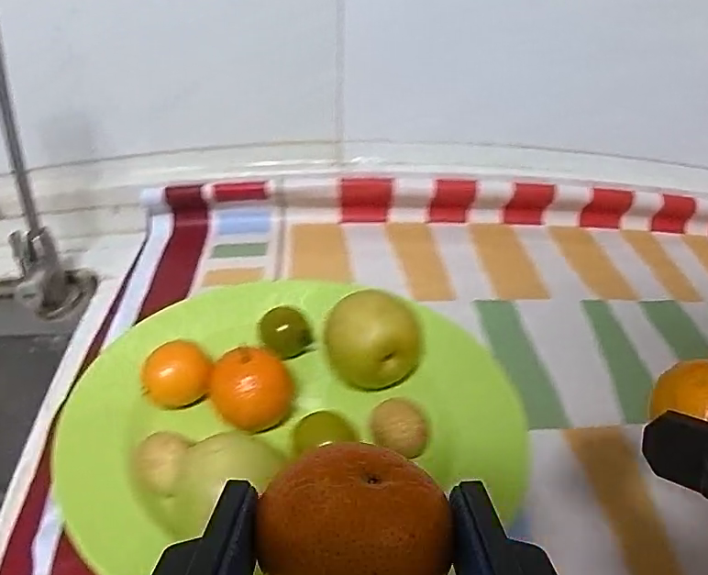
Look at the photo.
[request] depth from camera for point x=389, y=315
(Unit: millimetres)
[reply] 270 mm
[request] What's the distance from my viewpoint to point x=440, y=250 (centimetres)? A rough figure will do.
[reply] 42 cm
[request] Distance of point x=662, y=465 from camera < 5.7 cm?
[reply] No
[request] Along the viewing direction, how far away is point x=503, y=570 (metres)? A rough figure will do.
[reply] 0.08 m
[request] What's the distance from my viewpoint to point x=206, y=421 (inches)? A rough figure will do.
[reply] 10 in
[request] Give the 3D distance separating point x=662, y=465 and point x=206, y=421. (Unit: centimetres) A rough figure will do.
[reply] 20 cm
